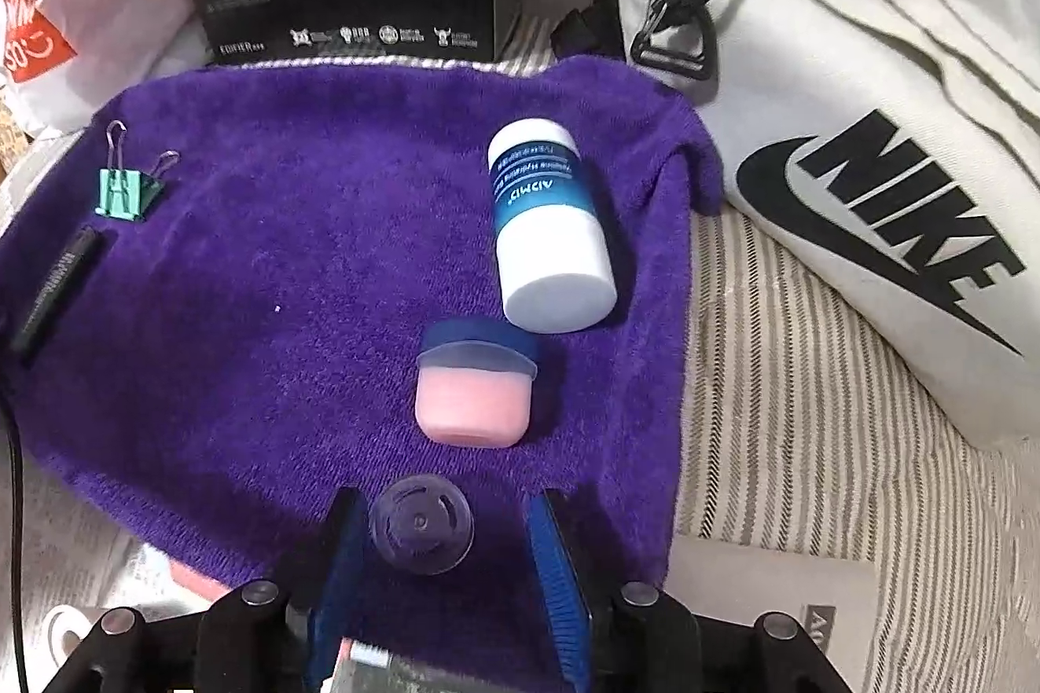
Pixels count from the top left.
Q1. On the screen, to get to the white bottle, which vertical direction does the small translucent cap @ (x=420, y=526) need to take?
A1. up

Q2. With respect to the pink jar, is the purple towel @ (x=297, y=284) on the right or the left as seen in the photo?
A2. left

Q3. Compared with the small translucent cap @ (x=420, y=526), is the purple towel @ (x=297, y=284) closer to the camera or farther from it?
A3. farther

